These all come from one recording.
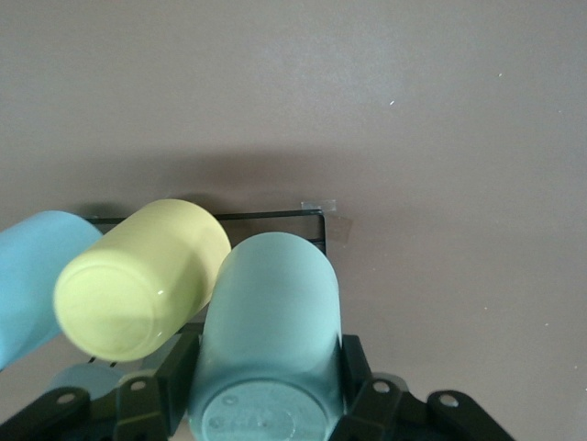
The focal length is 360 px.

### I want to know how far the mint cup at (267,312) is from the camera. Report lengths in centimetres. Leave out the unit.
13.9

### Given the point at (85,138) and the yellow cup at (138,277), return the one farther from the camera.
point at (85,138)

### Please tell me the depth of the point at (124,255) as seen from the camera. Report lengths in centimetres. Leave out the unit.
15.9

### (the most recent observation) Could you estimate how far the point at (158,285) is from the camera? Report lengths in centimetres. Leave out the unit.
16.1

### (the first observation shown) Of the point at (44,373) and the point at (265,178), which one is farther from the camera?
point at (44,373)

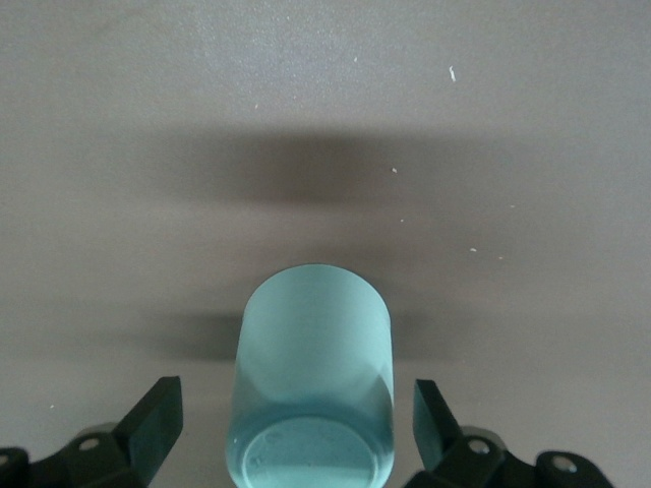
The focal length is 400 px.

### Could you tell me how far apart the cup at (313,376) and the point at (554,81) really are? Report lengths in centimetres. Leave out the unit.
15.2

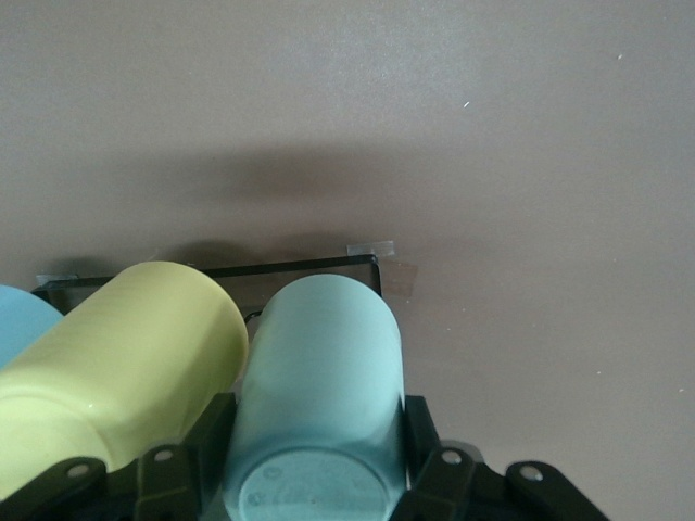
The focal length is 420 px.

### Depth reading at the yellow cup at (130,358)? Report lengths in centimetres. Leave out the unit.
13.8

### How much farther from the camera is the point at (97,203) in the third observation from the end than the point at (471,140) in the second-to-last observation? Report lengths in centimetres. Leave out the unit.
14.3

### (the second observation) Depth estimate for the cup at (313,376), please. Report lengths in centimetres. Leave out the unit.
12.8

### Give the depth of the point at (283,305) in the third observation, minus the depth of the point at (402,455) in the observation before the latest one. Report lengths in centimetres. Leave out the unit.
-5.0

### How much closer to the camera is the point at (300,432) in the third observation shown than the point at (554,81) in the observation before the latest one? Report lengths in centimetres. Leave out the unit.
4.3

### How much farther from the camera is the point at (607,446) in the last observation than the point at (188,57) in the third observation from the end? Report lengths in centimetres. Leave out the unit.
5.5

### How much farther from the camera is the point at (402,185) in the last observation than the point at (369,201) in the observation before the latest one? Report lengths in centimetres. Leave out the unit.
8.2

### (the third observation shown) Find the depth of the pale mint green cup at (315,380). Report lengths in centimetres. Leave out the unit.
13.7

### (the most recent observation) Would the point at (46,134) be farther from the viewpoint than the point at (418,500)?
Yes

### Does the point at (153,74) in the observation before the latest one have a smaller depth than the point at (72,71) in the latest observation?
Yes

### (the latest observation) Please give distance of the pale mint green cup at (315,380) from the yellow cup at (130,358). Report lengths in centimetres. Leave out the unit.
6.1

